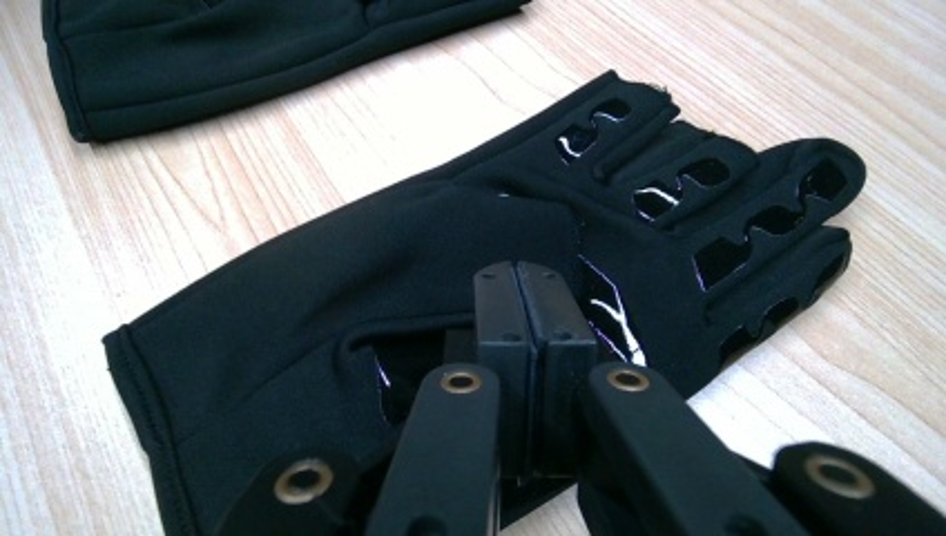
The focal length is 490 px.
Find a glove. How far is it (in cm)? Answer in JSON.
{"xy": [266, 367], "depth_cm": 11.5}
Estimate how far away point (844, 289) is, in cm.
14.8
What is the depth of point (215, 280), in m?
0.129
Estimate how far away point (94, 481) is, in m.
0.121
